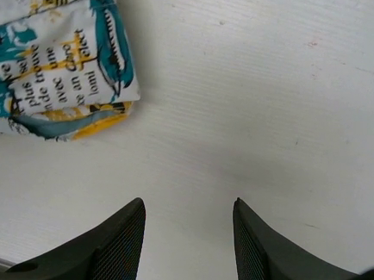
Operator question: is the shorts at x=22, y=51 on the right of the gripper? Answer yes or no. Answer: no
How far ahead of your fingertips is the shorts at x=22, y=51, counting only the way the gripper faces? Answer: 3.1 inches
